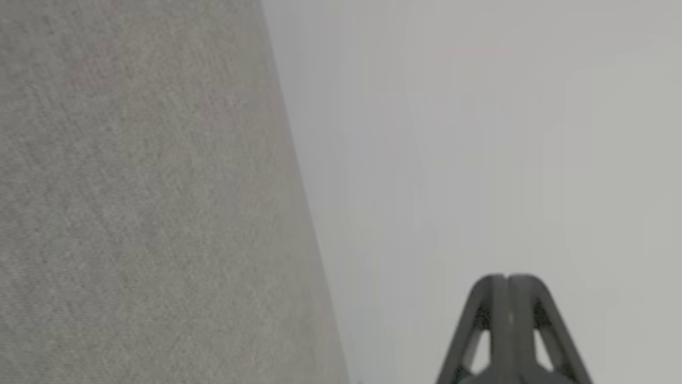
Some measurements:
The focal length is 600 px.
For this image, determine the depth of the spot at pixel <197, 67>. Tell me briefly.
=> The estimated depth of the spot at pixel <197, 67> from the camera is 0.310 m.
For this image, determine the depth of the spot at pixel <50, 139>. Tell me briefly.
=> The estimated depth of the spot at pixel <50, 139> from the camera is 0.223 m.
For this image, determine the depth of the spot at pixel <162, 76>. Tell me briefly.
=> The estimated depth of the spot at pixel <162, 76> from the camera is 0.283 m.
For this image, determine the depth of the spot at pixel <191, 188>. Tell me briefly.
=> The estimated depth of the spot at pixel <191, 188> from the camera is 0.299 m.
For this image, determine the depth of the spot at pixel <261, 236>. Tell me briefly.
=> The estimated depth of the spot at pixel <261, 236> from the camera is 0.368 m.
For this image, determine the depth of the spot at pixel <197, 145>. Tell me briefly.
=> The estimated depth of the spot at pixel <197, 145> from the camera is 0.308 m.
